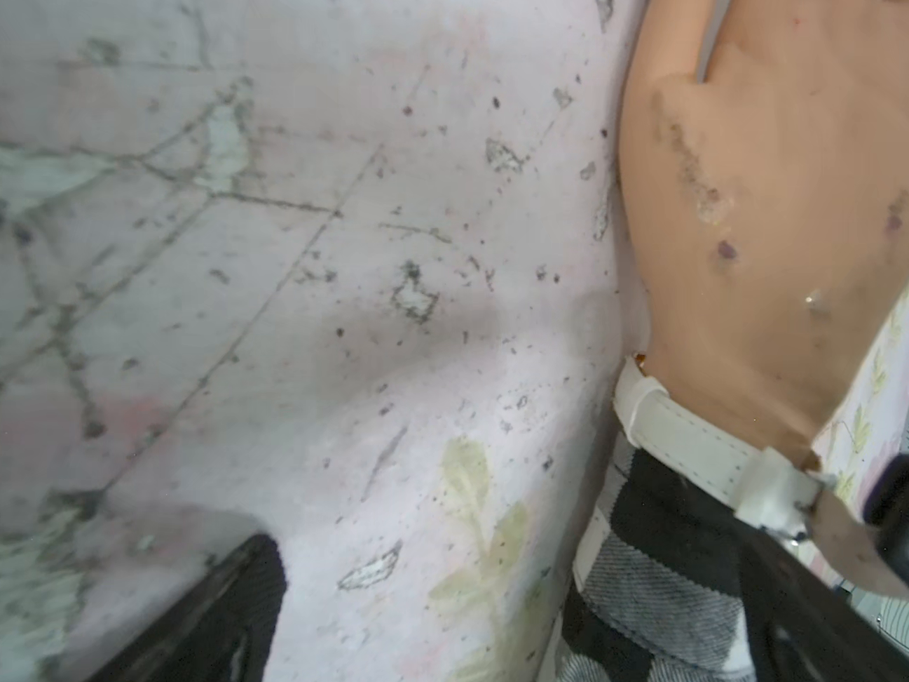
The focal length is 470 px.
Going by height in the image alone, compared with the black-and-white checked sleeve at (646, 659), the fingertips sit higher.
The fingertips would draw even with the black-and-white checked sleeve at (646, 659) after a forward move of 1.4 cm.
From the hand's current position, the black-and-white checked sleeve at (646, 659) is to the right.
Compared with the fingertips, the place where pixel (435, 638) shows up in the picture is lower.
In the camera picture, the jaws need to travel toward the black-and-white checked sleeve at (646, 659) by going down.
